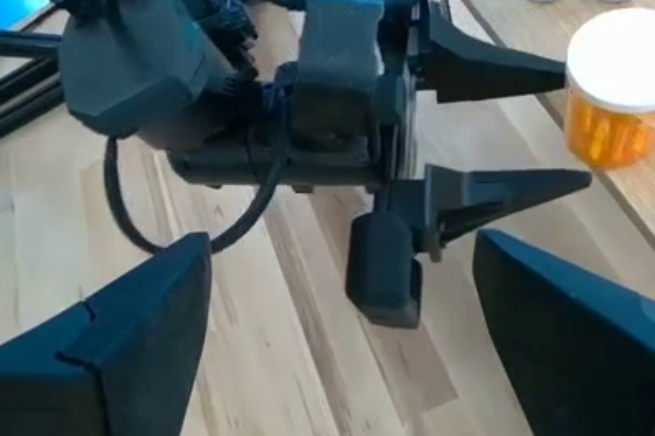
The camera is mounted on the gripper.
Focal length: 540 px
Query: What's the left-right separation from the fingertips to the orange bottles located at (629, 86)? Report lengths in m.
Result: right: 0.116
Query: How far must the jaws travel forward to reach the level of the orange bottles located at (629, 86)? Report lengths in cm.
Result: 10.6
